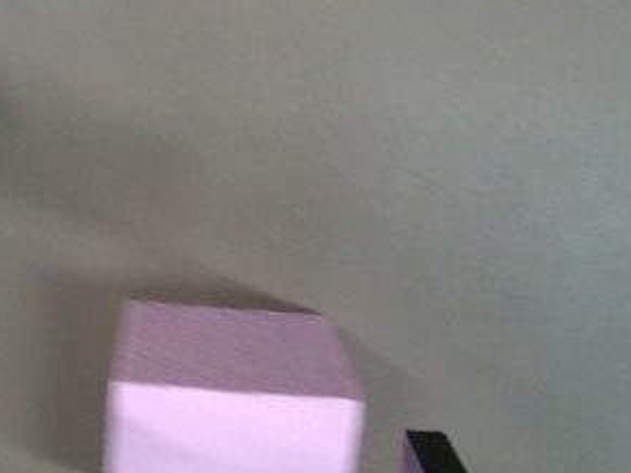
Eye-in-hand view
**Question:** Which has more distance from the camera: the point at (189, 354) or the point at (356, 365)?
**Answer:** the point at (356, 365)

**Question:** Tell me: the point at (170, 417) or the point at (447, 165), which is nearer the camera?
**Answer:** the point at (170, 417)

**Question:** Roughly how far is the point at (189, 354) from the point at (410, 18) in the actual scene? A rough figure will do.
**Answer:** 12 cm

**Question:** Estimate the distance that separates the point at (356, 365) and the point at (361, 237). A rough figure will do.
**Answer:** 4 cm

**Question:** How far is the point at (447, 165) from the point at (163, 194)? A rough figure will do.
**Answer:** 9 cm

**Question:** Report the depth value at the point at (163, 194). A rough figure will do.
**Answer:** 25 cm

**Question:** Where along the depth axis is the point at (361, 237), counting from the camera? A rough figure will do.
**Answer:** 26 cm

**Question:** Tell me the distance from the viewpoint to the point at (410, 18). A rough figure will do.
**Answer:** 25 cm

